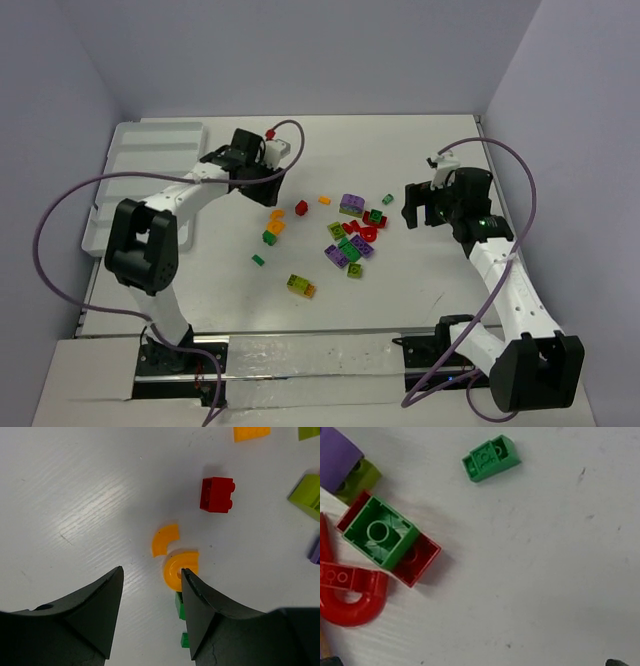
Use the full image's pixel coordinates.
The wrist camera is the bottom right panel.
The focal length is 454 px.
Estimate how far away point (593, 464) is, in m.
0.297
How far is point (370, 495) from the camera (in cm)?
28.5
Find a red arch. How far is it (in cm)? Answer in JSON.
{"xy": [352, 607], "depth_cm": 29.7}
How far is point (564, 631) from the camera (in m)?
0.294
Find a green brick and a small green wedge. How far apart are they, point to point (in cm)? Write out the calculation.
Green brick: pixel (380, 529), depth ≈ 27.3 cm
Small green wedge: pixel (490, 458), depth ≈ 28.7 cm
Gap across the image ≈ 8.2 cm
Depth gap = 28.7 − 27.3 = 1.4 cm
Distance = √(gap across the image² + depth gap²) = √(8.2² + 1.4²) = 8.3 cm
